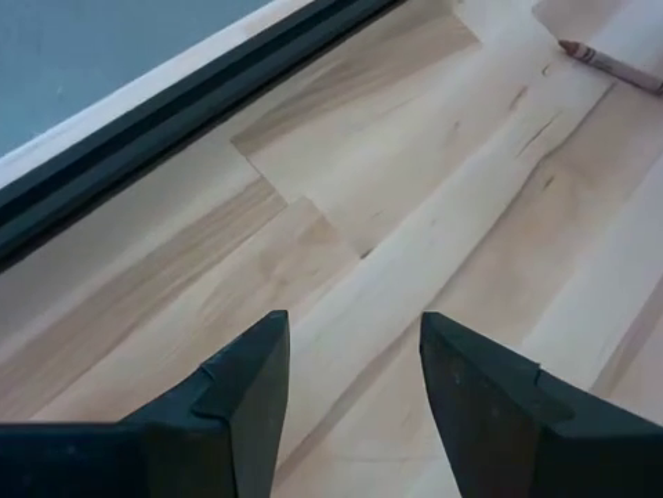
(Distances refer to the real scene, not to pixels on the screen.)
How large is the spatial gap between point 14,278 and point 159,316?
0.06 metres

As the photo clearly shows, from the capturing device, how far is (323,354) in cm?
20.2

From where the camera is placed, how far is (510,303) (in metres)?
0.24

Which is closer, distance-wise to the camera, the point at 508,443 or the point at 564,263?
the point at 508,443

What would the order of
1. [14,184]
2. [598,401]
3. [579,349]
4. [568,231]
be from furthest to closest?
[568,231] → [579,349] → [14,184] → [598,401]

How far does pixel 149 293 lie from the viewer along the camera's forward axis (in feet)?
0.62

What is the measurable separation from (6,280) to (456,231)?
21.0 centimetres

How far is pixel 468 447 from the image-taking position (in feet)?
0.27

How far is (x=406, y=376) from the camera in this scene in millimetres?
211

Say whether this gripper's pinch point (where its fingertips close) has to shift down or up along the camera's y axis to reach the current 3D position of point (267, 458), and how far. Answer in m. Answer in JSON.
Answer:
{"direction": "down", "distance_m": 0.017}

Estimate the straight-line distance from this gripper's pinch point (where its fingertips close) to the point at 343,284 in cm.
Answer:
10.5

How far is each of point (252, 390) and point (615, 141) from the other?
12.36 inches

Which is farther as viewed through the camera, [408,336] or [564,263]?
[564,263]

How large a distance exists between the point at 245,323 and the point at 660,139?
0.30 metres

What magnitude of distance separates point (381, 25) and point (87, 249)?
0.20 metres

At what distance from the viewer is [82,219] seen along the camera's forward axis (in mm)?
188

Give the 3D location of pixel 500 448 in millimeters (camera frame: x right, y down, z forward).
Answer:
(26, 31, 70)

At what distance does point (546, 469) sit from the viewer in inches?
2.33

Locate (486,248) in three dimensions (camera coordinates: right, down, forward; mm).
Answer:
(83, 0, 243)

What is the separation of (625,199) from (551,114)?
70 millimetres

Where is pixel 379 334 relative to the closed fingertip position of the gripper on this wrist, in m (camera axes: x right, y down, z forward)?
(0.016, 0.020, 0.103)

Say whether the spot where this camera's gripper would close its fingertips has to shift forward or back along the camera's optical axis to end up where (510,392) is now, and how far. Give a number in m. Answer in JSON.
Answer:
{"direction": "back", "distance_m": 0.042}

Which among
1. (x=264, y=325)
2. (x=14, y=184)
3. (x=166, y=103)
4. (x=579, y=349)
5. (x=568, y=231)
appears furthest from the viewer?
(x=568, y=231)

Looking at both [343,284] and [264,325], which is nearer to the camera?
[264,325]

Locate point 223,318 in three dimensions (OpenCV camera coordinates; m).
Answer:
(-0.048, 0.031, 0.194)

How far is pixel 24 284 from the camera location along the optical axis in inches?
6.91

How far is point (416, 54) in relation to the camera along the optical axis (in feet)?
0.88
